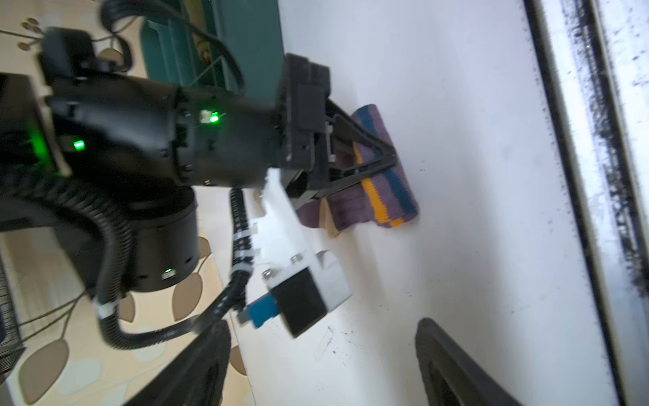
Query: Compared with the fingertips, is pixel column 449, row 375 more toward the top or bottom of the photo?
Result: bottom
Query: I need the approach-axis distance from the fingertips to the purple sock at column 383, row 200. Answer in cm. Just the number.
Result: 10.1
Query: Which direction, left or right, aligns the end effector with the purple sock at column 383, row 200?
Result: right
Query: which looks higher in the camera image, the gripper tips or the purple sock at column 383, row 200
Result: the purple sock at column 383, row 200
